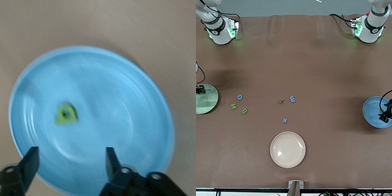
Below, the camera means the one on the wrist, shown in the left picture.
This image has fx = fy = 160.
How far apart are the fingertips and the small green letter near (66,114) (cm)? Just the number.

6

